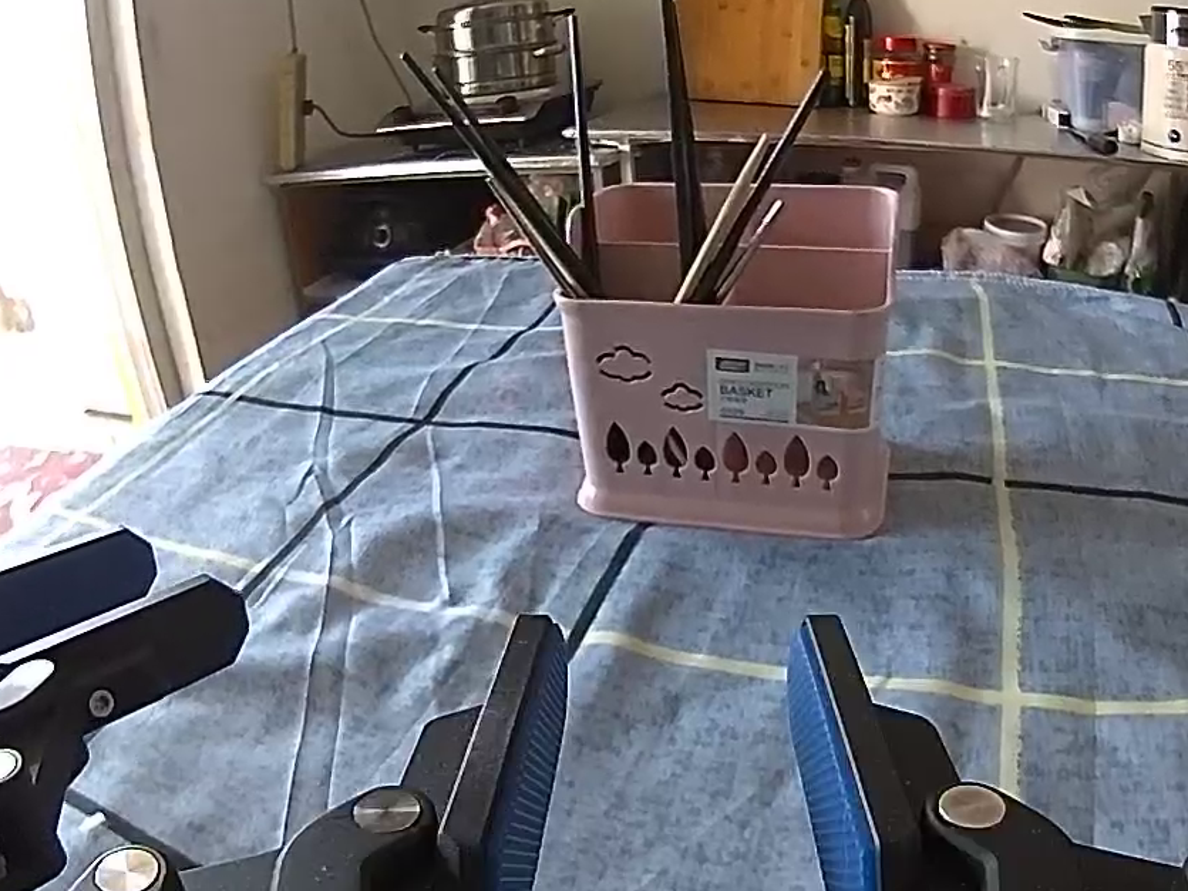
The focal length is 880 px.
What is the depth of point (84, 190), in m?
1.35
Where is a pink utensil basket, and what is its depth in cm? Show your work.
Position in the image: (743, 409)
Edge pixels: (566, 351), (886, 363)
Apparent size = √((886 - 566)² + (363 - 351)²) = 320 px
Actual size ≈ 14.3 cm
Depth = focal length · actual size / apparent size = 880 · 14.3 / 320 = 39.3 cm
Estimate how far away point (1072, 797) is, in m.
0.25
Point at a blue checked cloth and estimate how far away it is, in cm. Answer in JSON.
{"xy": [1154, 614], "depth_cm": 31.8}
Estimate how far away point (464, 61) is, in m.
1.54
